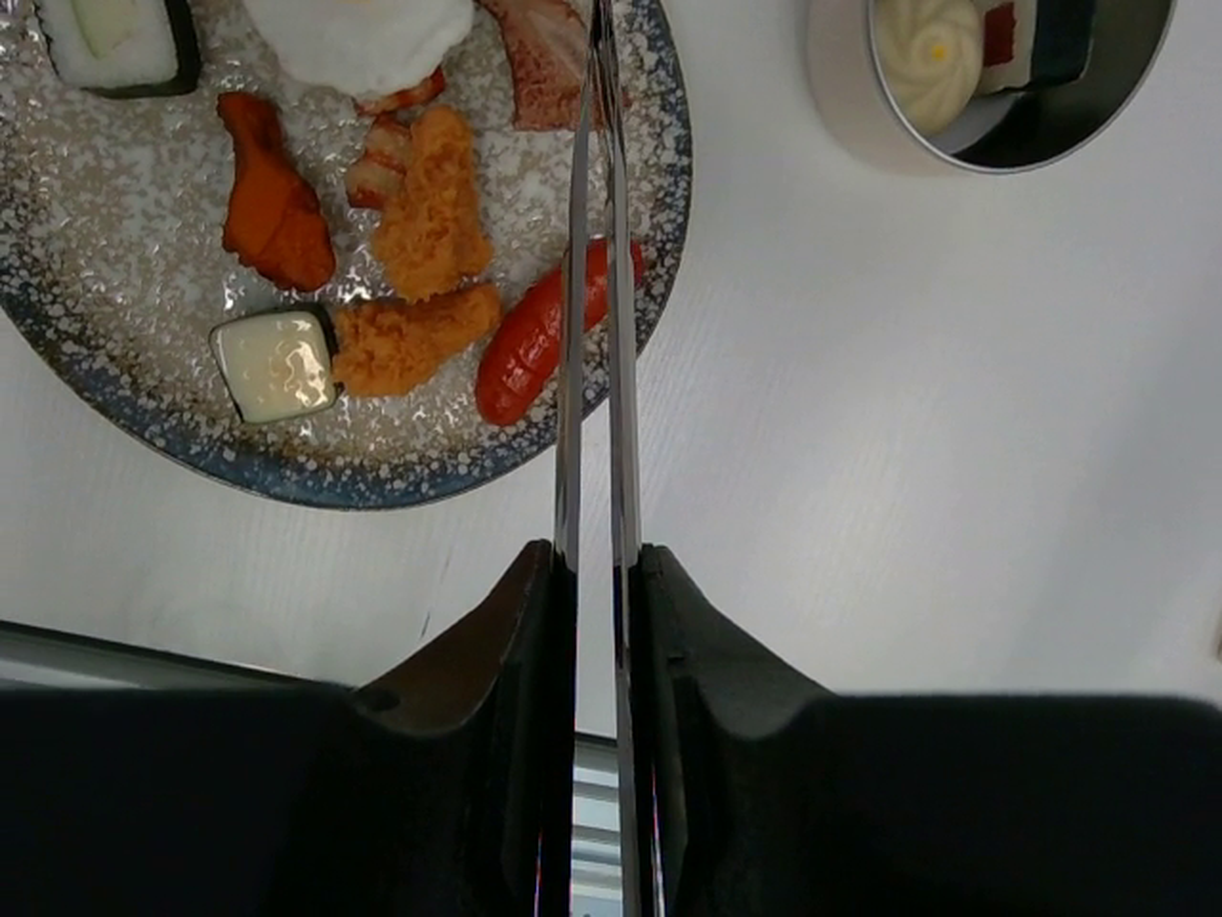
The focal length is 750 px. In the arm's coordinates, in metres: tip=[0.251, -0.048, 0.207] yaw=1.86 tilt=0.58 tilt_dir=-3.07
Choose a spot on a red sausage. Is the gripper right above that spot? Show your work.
Red sausage: at (520, 362)
Spot straight below the gripper: (548, 383)
Offset right in the picture ≈ -0.012 m
Offset up in the picture ≈ 0.013 m
Picture right, in the arm's axes = (cos(yaw), sin(yaw)) = (cos(1.86), sin(1.86)) = (-0.285, 0.958)
Picture up, in the arm's axes = (-sin(yaw), cos(yaw)) = (-0.958, -0.285)
Move = offset right · picture right + offset up · picture up = -0.012 · (-0.285, 0.958) + 0.013 · (-0.958, -0.285) = (-0.009, -0.015) m
Goal = tip + move = (0.251, -0.048) + (-0.009, -0.015) = (0.242, -0.063) m
Length of the move = √((-0.009)² + (-0.015)²) = 0.017 m
Lined up (within 0.02 m)? 0.017 < 0.02, so yes
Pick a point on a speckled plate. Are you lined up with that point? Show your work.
Speckled plate: at (117, 272)
Spot straight below the gripper: (548, 383)
Offset right in the picture ≈ -0.170 m
Offset up in the picture ≈ 0.047 m
Picture right, in the arm's axes = (cos(yaw), sin(yaw)) = (cos(1.86), sin(1.86)) = (-0.285, 0.958)
Picture up, in the arm's axes = (-sin(yaw), cos(yaw)) = (-0.958, -0.285)
Move = offset right · picture right + offset up · picture up = -0.170 · (-0.285, 0.958) + 0.047 · (-0.958, -0.285) = (0.003, -0.176) m
Goal = tip + move = (0.251, -0.048) + (0.003, -0.176) = (0.254, -0.224) m
Length of the move = √(0.003² + (-0.176)²) = 0.176 m
Lined up (within 0.02 m)? 0.176 ≥ 0.02, so no
